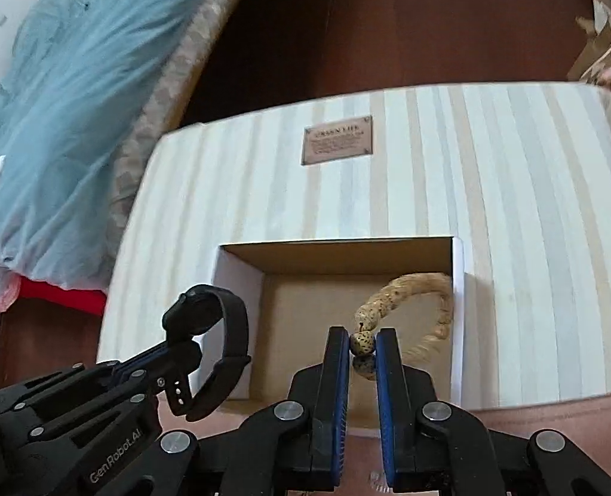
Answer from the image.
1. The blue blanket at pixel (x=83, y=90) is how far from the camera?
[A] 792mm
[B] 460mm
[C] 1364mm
[B]
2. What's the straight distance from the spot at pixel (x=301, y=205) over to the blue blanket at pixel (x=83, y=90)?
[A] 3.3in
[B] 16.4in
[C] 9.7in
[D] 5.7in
[B]
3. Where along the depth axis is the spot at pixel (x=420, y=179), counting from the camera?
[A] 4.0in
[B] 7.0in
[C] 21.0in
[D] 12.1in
[D]
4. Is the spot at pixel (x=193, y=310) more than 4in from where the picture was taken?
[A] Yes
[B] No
[A]
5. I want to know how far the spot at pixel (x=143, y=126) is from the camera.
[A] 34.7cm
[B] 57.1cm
[B]
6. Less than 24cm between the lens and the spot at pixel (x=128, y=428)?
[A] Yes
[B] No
[A]
